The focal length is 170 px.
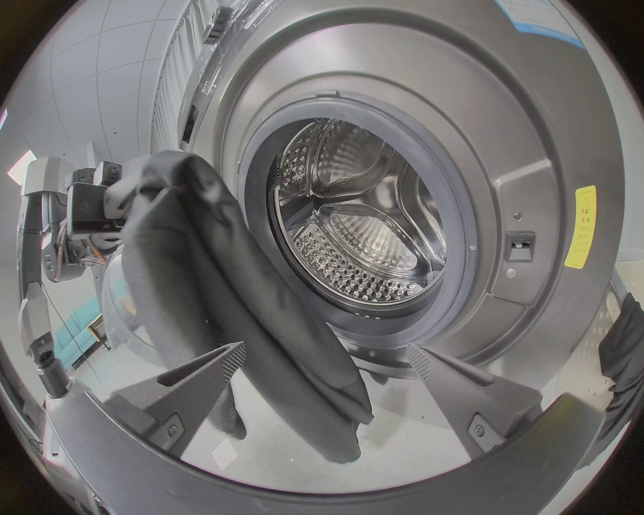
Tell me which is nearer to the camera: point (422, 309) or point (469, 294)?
point (469, 294)

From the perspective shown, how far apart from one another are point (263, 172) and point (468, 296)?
293 millimetres

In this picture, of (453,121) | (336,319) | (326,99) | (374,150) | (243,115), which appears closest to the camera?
(453,121)

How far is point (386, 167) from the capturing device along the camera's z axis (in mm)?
364

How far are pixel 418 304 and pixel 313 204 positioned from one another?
17.13 inches

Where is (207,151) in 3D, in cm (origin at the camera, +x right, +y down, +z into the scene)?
(-20.4, -18.5, 24.1)

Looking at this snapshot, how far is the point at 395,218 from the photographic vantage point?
41.7 centimetres

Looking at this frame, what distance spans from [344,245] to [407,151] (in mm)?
465

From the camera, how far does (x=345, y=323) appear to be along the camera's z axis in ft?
0.957

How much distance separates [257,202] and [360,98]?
227 millimetres

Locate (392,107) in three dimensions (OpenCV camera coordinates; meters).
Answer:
(0.047, -0.102, 0.091)

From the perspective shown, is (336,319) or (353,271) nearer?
(336,319)

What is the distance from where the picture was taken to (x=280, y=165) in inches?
10.15

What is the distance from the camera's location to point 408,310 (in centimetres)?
23.9

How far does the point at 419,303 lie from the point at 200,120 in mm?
451

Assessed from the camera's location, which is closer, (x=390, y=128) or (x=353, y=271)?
(x=390, y=128)

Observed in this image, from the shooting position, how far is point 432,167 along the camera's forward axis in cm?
9.5

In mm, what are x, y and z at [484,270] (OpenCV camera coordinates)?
(123, 10, 104)

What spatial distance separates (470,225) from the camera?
0.097m

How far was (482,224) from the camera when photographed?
9.3cm

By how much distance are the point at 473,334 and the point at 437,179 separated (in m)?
0.151

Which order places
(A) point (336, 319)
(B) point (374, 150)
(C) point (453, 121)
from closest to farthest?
1. (C) point (453, 121)
2. (A) point (336, 319)
3. (B) point (374, 150)

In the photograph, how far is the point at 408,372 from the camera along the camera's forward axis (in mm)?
218
